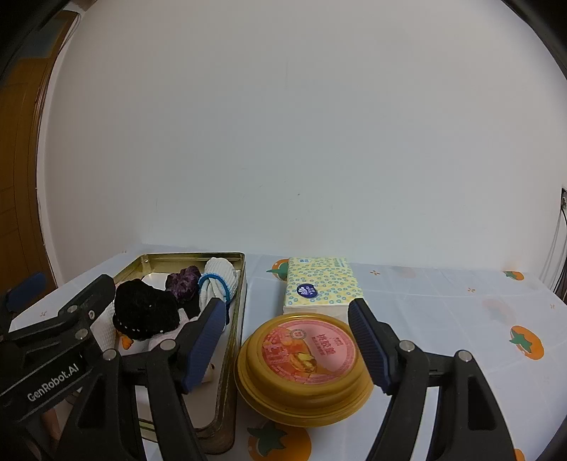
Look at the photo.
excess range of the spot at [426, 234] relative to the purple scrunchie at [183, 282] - 3.7 in.
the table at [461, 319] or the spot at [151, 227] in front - The table at [461, 319].
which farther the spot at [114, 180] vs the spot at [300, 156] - The spot at [114, 180].
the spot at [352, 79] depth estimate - 10.1 in.
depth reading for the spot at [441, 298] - 10.3 in.
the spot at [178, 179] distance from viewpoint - 14.5 in.
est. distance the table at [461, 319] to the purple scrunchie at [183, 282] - 14.5 in.
